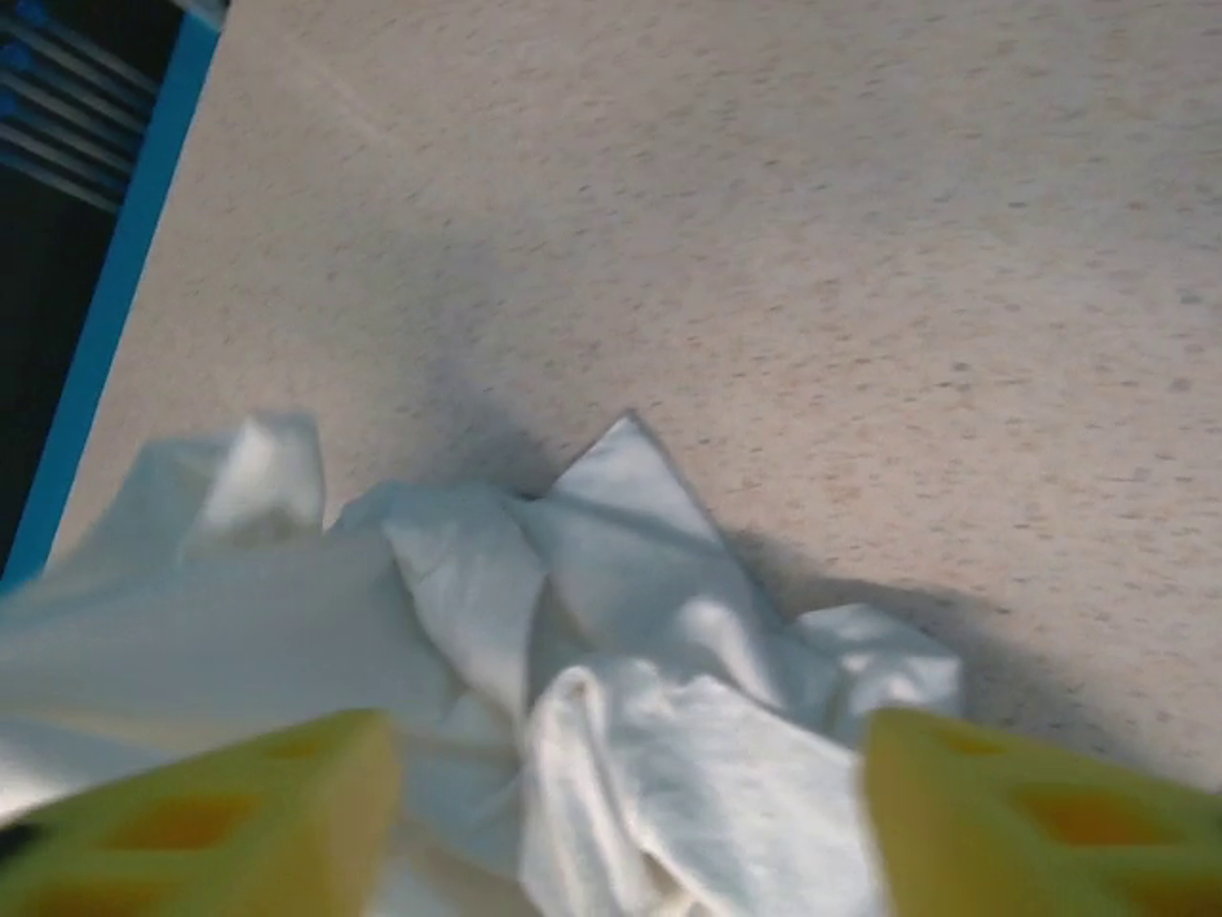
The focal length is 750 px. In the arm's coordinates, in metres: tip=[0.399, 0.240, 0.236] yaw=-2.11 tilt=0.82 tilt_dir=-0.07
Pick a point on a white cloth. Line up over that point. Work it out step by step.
White cloth: pixel (631, 740)
Spot straight below the gripper: (864, 685)
Error right in the picture ≈ -0.073 m
Error up in the picture ≈ -0.017 m
Picture right, in the arm's axes = (cos(yaw), sin(yaw)) = (cos(-2.11), sin(-2.11)) = (-0.513, -0.858)
Picture up, in the arm's axes = (-sin(yaw), cos(yaw)) = (0.858, -0.513)
Move = error right * picture right + error up * picture up = -0.073 * (-0.513, -0.858) + (-0.017) * (0.858, -0.513) = (0.023, 0.071) m
Goal = tip + move = (0.399, 0.240) + (0.023, 0.071) = (0.422, 0.311) m
Distance to move = sqrt(0.023^2 + 0.071^2) = 0.075 m
Lined up already (within 0.02 m)? 0.075 >= 0.02, so no
